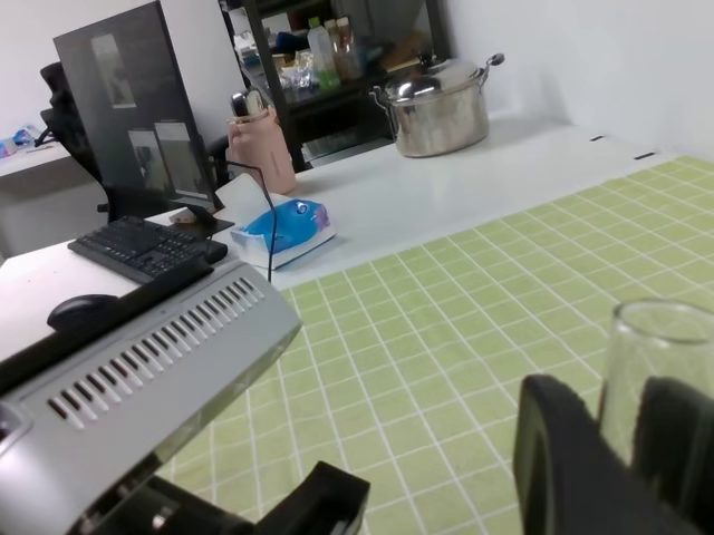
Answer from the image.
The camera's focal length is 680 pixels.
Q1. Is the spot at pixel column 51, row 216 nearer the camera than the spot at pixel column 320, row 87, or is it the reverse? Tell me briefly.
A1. It's the spot at pixel column 320, row 87.

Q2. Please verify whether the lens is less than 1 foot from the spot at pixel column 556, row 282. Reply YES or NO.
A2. NO.

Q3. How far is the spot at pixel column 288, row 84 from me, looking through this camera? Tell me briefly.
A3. Around 6 feet.

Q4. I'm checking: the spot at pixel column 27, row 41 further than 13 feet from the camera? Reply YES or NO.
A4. NO.

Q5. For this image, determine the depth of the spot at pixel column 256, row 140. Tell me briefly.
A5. The depth is 4 feet.

